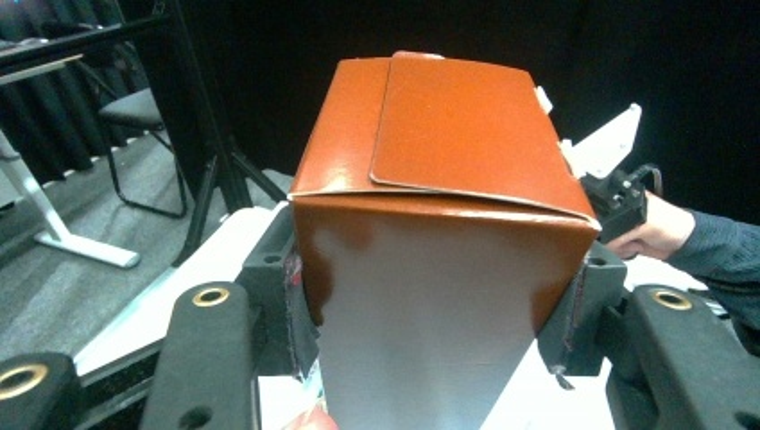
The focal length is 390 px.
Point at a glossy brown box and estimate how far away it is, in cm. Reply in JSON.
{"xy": [447, 223], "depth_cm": 6.8}
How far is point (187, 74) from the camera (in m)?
1.299
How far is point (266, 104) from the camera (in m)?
1.562
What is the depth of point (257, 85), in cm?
152.7
